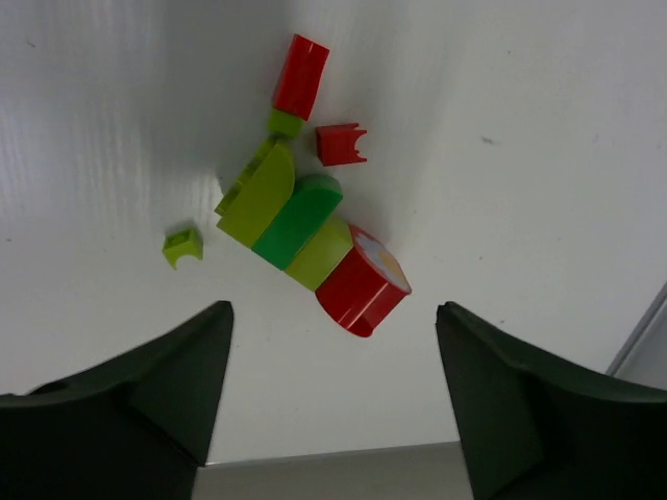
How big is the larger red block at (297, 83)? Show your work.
Real size ≈ 3.2 cm
Opposite edges: (288, 113), (312, 42)
Apparent size = √((312 - 288)² + (113 - 42)²) = 75 px
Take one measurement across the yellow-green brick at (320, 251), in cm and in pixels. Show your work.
Real size ≈ 1.8 cm
Opposite edges: (308, 241), (337, 265)
Apparent size = √((337 - 308)² + (265 - 241)²) = 38 px
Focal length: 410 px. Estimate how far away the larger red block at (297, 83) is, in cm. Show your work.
Depth = focal length · real size / apparent size = 410 · 3.2 / 75 = 17.5 cm
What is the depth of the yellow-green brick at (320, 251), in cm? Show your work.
Depth = focal length · real size / apparent size = 410 · 1.8 / 38 = 19.4 cm
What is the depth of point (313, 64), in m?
0.180
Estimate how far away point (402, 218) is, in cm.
24.4
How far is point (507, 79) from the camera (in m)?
0.217
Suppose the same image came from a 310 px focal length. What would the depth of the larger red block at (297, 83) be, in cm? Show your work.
Depth = focal length · real size / apparent size = 310 · 3.2 / 75 = 13.2 cm
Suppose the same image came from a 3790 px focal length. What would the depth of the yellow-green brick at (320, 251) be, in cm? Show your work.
Depth = focal length · real size / apparent size = 3790 · 1.8 / 38 = 179.5 cm
